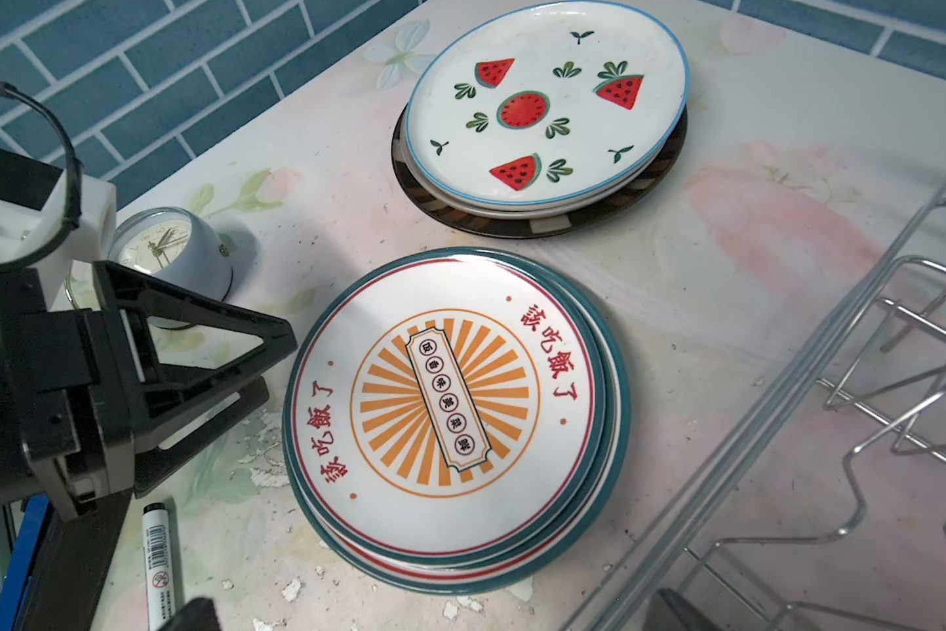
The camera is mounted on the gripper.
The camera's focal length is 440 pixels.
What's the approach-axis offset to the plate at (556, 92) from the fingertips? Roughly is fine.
Approximately 34cm.
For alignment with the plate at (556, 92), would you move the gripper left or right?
Right.
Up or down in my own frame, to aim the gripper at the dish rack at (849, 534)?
Down.
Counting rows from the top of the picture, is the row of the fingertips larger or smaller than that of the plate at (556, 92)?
Larger.
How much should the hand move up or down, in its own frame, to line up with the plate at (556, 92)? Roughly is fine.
11cm up.
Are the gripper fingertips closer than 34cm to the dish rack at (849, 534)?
Yes.
